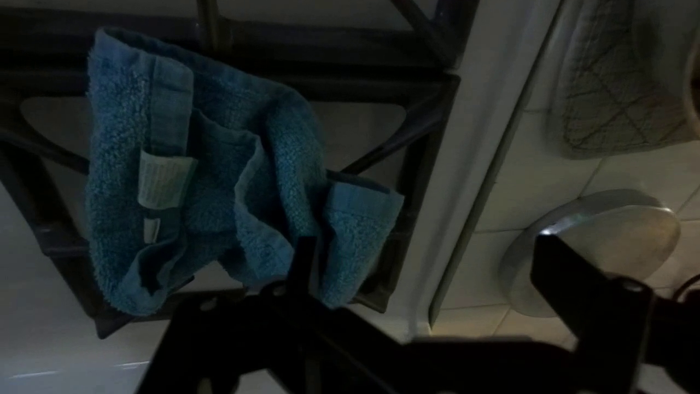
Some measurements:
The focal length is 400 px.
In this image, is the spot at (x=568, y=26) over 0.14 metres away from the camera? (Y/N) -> Y.
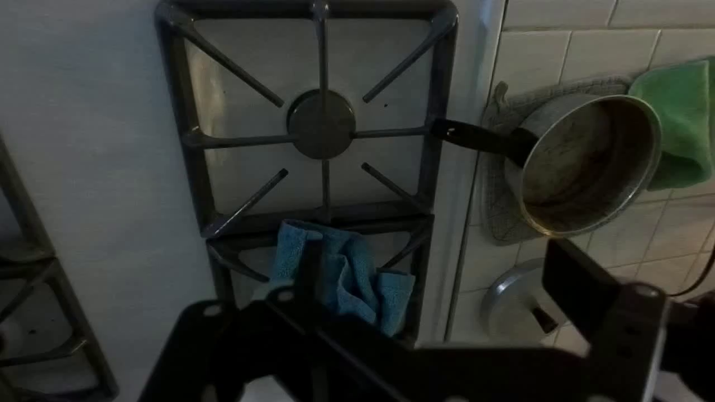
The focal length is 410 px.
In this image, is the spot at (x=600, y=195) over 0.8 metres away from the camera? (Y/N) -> N.
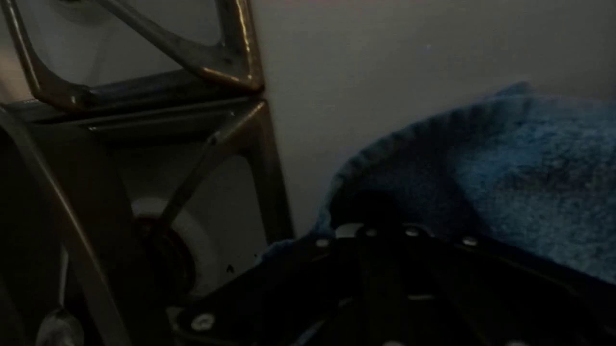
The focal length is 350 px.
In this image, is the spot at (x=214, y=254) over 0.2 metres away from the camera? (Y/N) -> Y.
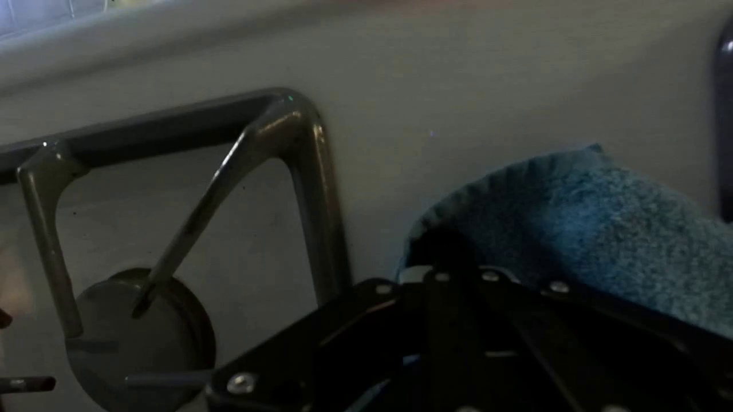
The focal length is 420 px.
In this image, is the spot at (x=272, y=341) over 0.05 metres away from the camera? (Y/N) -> Y.
